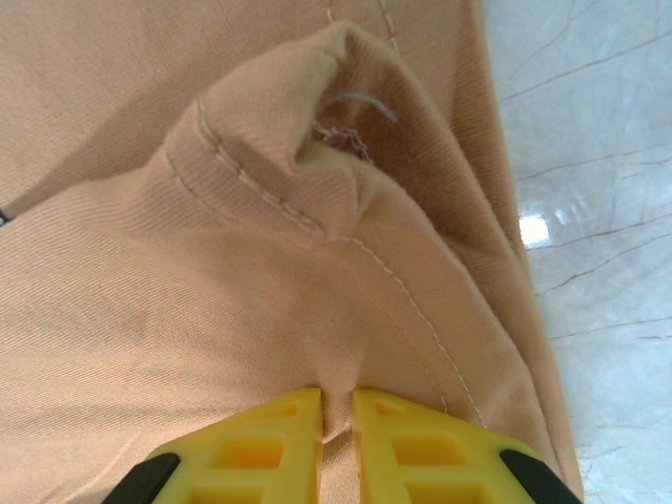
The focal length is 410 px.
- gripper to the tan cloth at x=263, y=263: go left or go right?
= left
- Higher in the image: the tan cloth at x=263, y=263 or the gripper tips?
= the tan cloth at x=263, y=263
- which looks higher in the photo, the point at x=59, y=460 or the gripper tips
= the gripper tips
